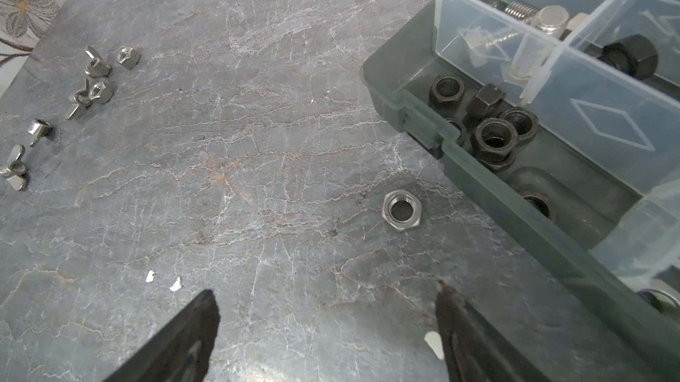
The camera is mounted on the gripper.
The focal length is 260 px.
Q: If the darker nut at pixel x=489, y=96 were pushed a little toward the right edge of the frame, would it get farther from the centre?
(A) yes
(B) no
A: A
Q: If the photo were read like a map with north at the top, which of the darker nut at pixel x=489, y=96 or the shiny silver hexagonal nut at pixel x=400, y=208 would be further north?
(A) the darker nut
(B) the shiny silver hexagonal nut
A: A
